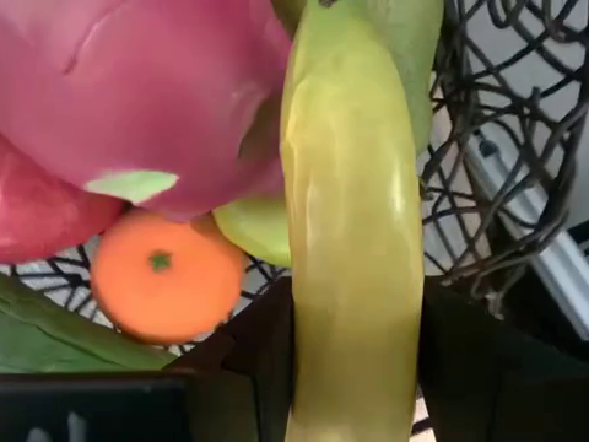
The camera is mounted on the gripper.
Question: What's the straight distance from the small round orange toy fruit at column 165, row 275 over to the red rounded fruit at column 0, row 195?
[A] 5.4 in [B] 2.8 in
Answer: B

Question: Compute the depth of the red rounded fruit at column 0, row 195 in camera coordinates.
[A] 2.6 in [B] 4.0 in [C] 1.7 in [D] 6.1 in
Answer: D

Question: between the small round orange toy fruit at column 165, row 275 and the spot at pixel column 497, row 28 which is further from camera
[A] the spot at pixel column 497, row 28 [B] the small round orange toy fruit at column 165, row 275
Answer: A

Question: Length of the straight line joining the long yellow-green plastic banana at column 354, row 233 and the large pink dragonfruit at column 125, row 91?
[A] 0.5 in [B] 2.8 in [C] 0.9 in [D] 1.6 in
Answer: B

Question: How far does the spot at pixel column 339, row 271 sit from the spot at pixel column 97, row 198?
[A] 2.8 in [B] 5.4 in [C] 0.8 in [D] 1.5 in
Answer: B

Question: Does the large pink dragonfruit at column 125, row 91 lie beyond 3 in of the camera?
[A] No [B] Yes
Answer: B

Question: In this picture, how far from the camera is the long yellow-green plastic banana at column 354, row 233?
[A] 5.6 in [B] 3.2 in
Answer: B

Question: Need depth of the spot at pixel column 315, row 150 from the camera.
[A] 3.2 in [B] 2.1 in
Answer: A

